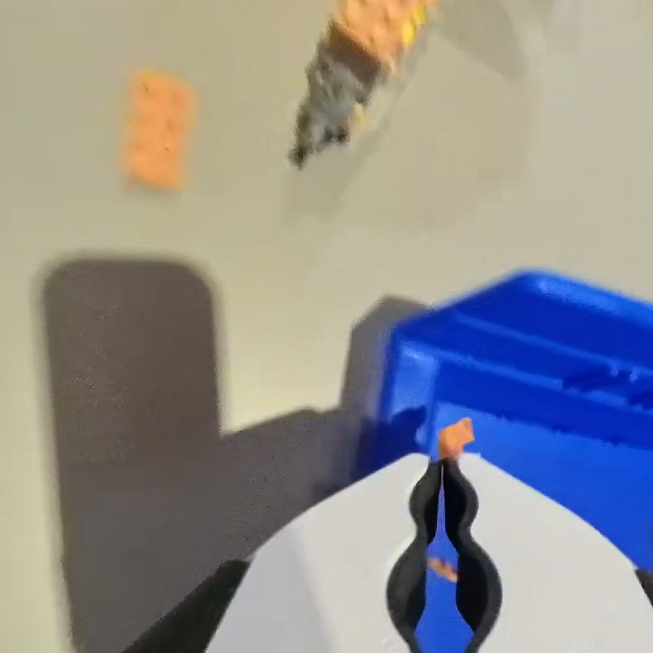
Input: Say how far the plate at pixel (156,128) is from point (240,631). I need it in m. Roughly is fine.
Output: 0.18
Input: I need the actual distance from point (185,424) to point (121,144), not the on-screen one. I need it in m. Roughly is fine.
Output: 0.09
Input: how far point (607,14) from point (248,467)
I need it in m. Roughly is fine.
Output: 0.22
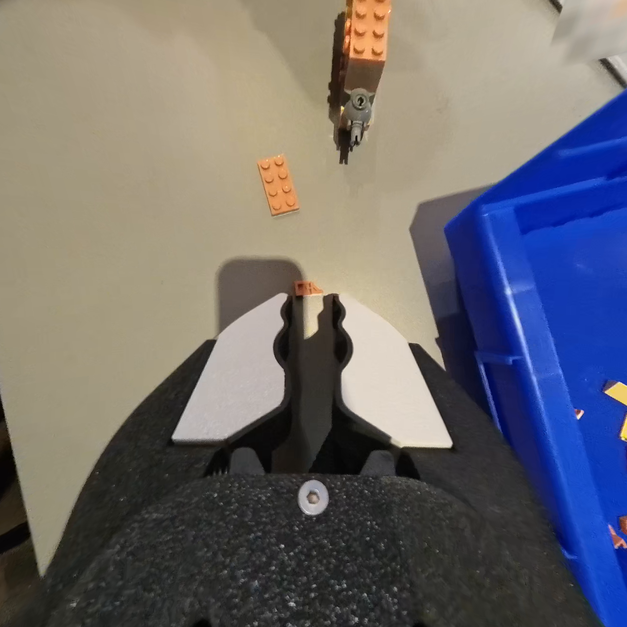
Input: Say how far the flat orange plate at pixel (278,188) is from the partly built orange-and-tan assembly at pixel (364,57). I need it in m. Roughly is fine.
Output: 0.07
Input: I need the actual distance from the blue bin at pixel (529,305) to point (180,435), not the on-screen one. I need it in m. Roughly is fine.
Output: 0.13
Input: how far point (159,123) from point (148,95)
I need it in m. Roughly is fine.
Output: 0.02
